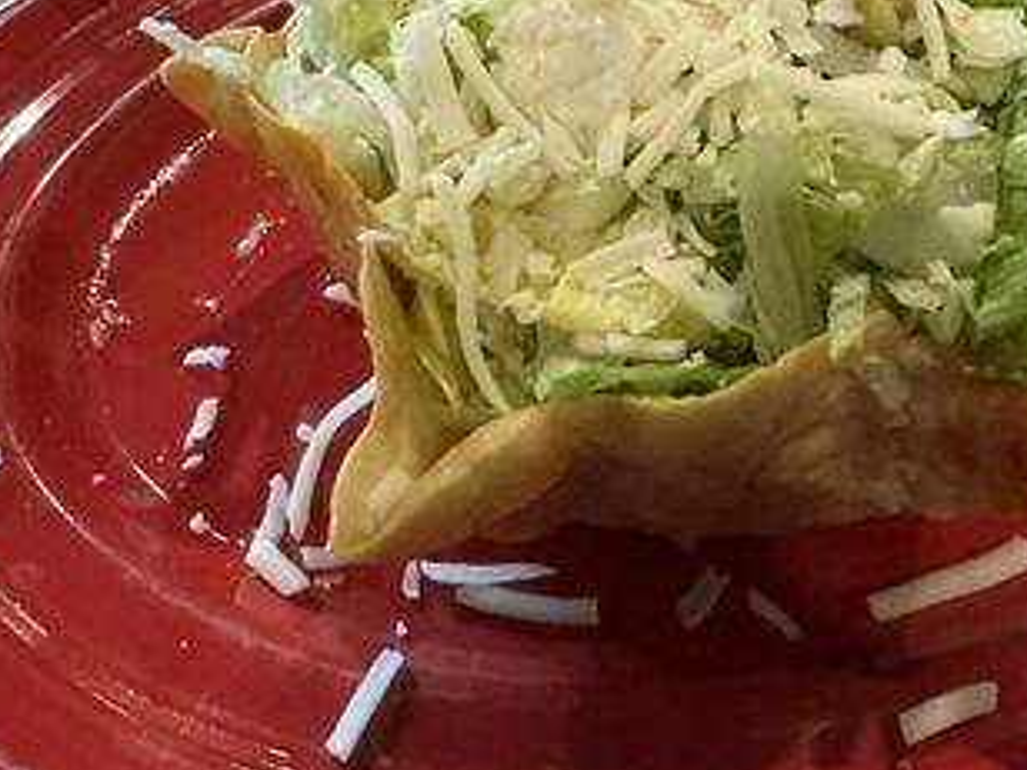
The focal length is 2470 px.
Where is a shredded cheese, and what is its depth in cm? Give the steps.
Location: (468, 295)
Edges: (441, 178), (495, 408)
Span in pixels = √((495 - 441)² + (408 - 178)²) = 236 px
True span ≈ 3.1 cm
Distance = focal length × true span / span in pixels = 2470 × 3.1 / 236 = 32.4 cm
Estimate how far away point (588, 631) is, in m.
0.324
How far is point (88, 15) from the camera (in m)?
0.416
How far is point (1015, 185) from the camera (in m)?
0.326
